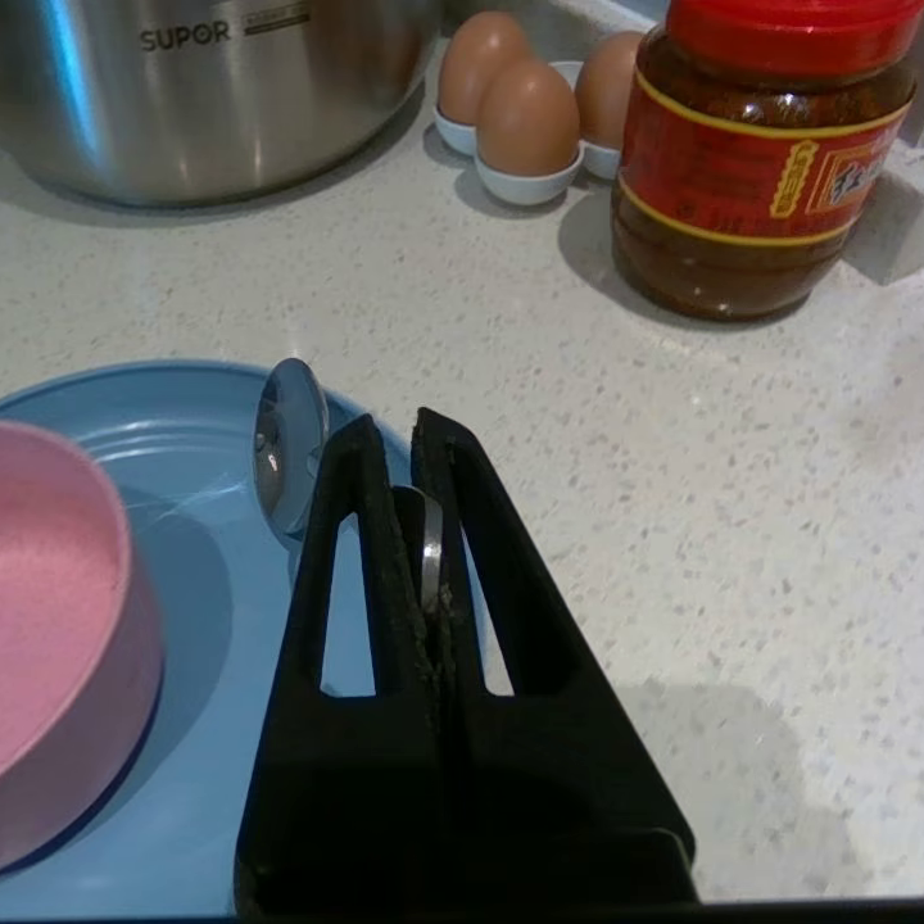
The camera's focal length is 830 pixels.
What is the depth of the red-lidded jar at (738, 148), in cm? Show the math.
Actual span: about 8.3 cm
Opposite edges: (622, 131), (879, 169)
Span in the image = sqrt((879 - 622)^2 + (169 - 131)^2) = 260 px
Depth = focal length * actual span / span in the image = 830 * 8.3 / 260 = 26.5 cm
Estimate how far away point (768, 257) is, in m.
0.288
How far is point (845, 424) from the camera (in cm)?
28.7
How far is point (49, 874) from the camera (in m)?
0.208
